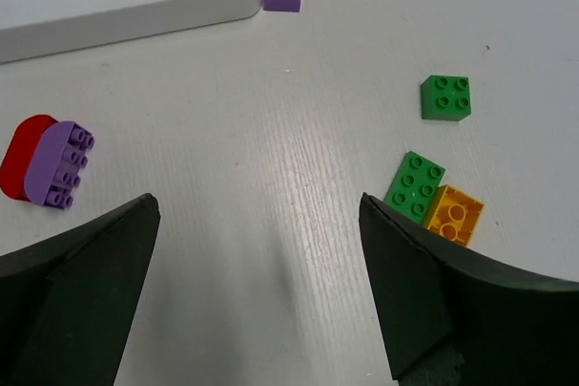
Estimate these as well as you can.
**Question:** Tell me the move, in the camera's own directions (left/right, up/down, forward/back), that brings the green lego near (410, 195) to where the purple lego near (58, 159) is. Give it in millimeters. No need to be exact.
**Answer:** 257 to the left, 28 up, 25 back

**Question:** Horizontal position check: is the green lego near (410, 195) right or left of the white tray near (39, 12) in the image?
**Answer:** right

**Question:** Toward the white tray near (39, 12), does the purple lego near (58, 159) need to move up or down in the image?
**Answer:** up

**Question:** Can you tell me whether moving the gripper 380 millimeters forward would bring its fingertips beyond the white tray near (39, 12)?
**Answer:** Yep

